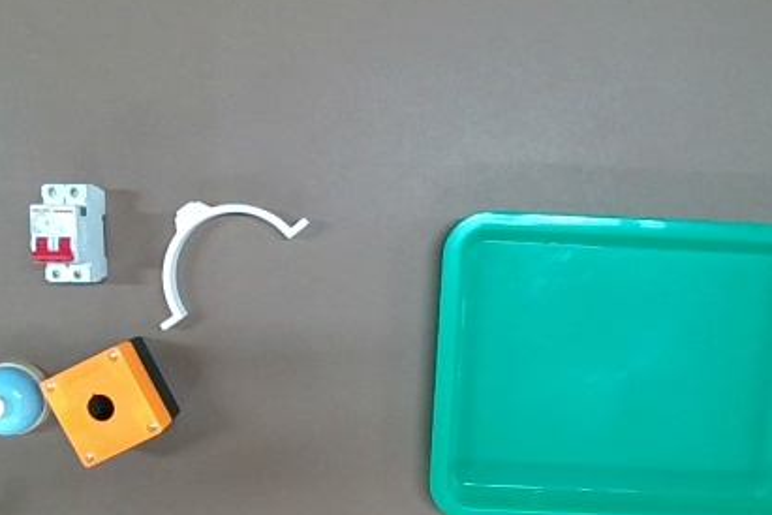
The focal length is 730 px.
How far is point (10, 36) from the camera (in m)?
0.586
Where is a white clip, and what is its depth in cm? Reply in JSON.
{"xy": [192, 213], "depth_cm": 59.7}
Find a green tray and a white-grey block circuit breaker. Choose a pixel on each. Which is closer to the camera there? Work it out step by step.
Green tray: at (633, 367), depth ≈ 62.6 cm
White-grey block circuit breaker: at (70, 217), depth ≈ 55.5 cm
Compare the depths: 55.5 < 62.6
Closer: white-grey block circuit breaker
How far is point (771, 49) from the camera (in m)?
0.580
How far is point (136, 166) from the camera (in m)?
0.604
